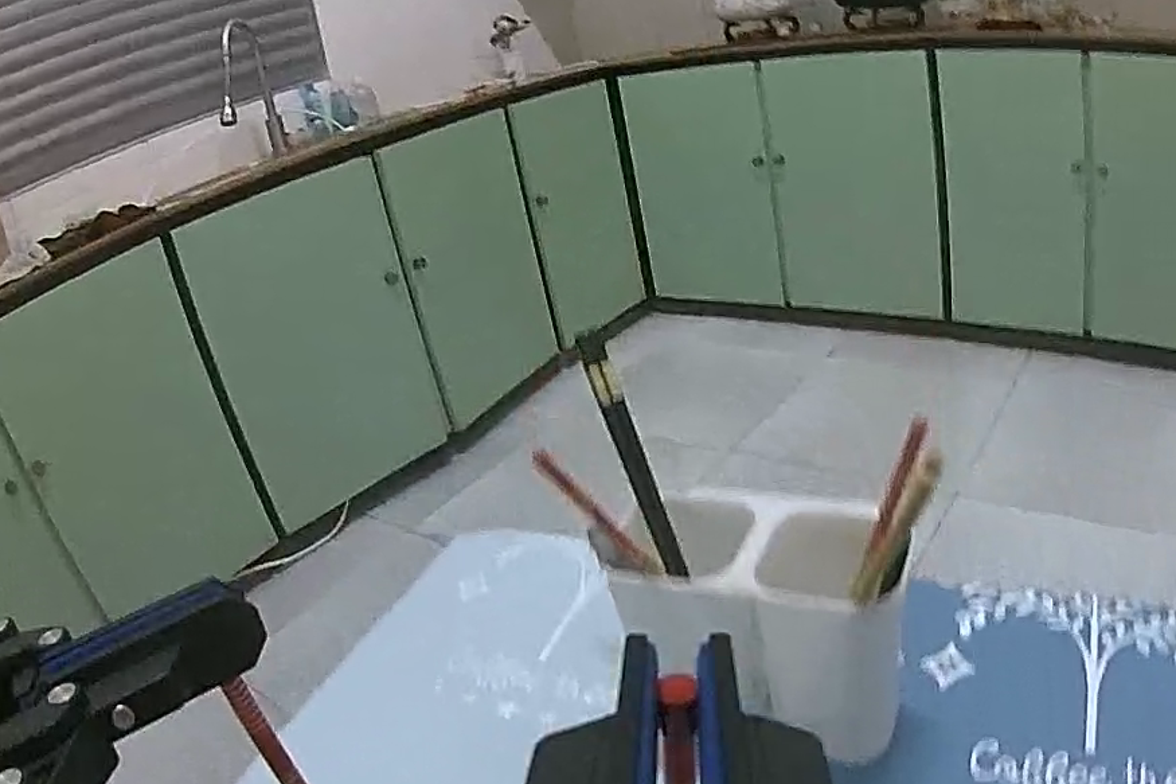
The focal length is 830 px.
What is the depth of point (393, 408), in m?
1.768
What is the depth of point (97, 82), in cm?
147.3
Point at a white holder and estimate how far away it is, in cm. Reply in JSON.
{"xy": [773, 566], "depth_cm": 40.1}
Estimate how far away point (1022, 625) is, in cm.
47.8
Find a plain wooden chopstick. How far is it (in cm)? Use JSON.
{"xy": [645, 560], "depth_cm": 39.9}
